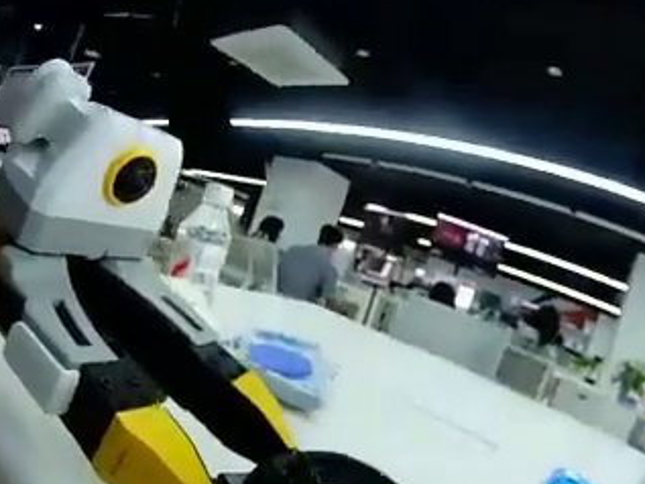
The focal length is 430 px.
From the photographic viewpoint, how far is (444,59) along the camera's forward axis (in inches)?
133.30

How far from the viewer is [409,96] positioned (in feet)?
13.888

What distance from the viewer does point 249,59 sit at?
12.467 feet

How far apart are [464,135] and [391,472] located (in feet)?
15.590

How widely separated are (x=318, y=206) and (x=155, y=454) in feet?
17.971

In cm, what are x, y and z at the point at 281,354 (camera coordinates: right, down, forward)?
(-4.7, 13.3, 49.6)

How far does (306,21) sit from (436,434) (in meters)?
3.396

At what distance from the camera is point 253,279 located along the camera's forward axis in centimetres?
366.5

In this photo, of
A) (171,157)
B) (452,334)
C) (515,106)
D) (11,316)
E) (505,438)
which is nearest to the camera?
(11,316)

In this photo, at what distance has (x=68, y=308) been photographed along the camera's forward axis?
13.9cm

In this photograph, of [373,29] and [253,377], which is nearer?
[253,377]

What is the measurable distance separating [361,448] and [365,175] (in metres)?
5.584

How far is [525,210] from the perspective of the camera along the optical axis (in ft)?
17.571

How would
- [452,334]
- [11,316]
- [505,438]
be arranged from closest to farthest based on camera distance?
[11,316] < [505,438] < [452,334]

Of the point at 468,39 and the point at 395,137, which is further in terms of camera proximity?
the point at 395,137

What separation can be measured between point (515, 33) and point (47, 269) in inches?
132.19

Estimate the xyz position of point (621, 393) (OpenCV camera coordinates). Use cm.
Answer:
(277.8, 118.1, 307.1)

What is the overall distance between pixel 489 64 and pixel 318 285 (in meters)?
2.346

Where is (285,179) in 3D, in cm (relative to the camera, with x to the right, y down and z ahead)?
(-46.3, -82.1, 565.8)

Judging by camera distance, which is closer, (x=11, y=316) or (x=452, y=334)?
(x=11, y=316)

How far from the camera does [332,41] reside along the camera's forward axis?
346.8 cm

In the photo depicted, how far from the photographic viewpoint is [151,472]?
112 mm

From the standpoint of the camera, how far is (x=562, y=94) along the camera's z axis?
310.4 centimetres
